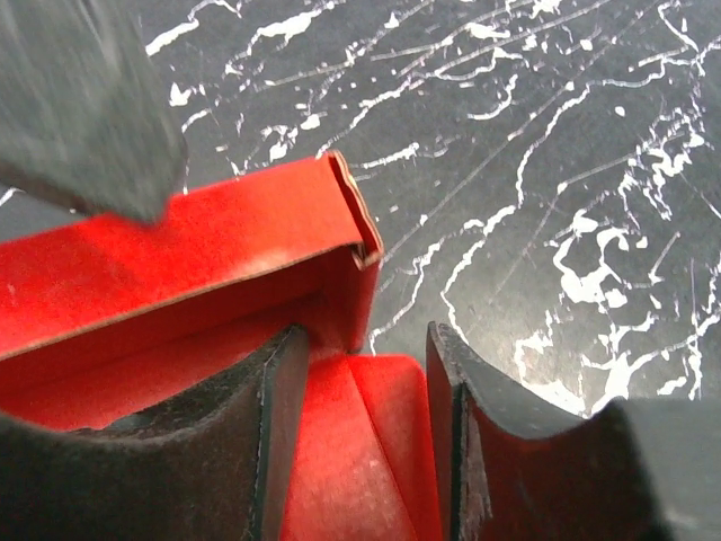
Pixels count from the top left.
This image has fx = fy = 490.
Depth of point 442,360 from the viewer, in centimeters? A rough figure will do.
About 12 centimeters.
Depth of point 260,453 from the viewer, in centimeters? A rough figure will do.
About 10 centimeters.
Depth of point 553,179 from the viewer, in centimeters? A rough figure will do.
About 21 centimeters.
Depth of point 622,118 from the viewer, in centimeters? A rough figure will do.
About 22 centimeters.
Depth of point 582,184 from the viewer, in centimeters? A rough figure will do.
About 20 centimeters.
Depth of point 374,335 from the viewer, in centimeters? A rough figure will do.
About 17 centimeters.
